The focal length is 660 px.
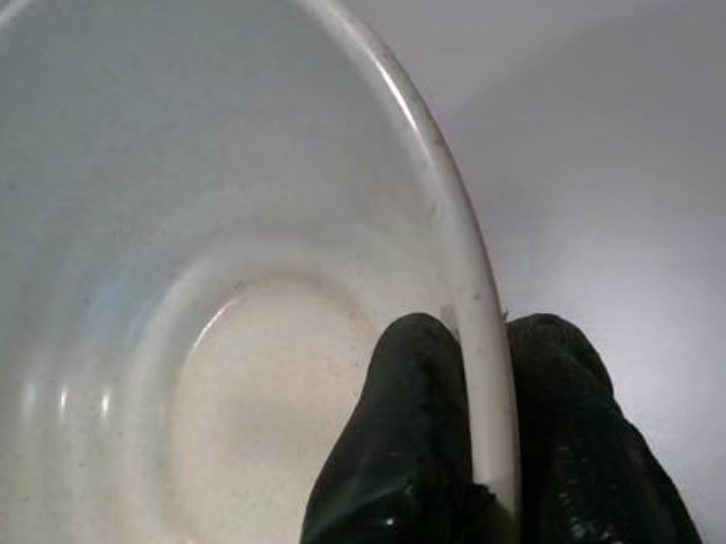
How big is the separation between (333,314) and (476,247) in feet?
0.212

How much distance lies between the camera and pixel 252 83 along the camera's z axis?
122 mm

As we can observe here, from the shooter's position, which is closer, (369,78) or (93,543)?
(369,78)

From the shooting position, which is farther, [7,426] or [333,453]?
[7,426]

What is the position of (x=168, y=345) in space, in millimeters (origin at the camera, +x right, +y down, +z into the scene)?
(-46, 18, 162)

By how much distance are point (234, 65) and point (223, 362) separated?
0.215 ft

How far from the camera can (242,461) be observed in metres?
0.143

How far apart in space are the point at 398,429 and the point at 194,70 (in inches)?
3.60

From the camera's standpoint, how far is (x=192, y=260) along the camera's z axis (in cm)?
15.7

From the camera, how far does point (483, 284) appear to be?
70 mm

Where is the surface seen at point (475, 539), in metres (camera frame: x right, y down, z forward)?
(0.011, 0.025, 0.061)

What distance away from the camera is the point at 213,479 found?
14.9cm

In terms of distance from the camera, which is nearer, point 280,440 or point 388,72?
point 388,72

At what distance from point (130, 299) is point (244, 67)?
71 millimetres

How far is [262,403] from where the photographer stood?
14.2 centimetres

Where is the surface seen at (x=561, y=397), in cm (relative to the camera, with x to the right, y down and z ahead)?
(2.1, 1.3, 6.7)

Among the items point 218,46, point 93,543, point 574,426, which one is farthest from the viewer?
point 93,543

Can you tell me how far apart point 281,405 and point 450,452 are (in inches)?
3.09

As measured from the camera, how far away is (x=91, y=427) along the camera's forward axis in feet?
0.546

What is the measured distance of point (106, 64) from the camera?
0.139m

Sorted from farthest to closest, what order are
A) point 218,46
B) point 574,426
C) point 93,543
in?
point 93,543 > point 218,46 > point 574,426

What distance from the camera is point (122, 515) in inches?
6.21
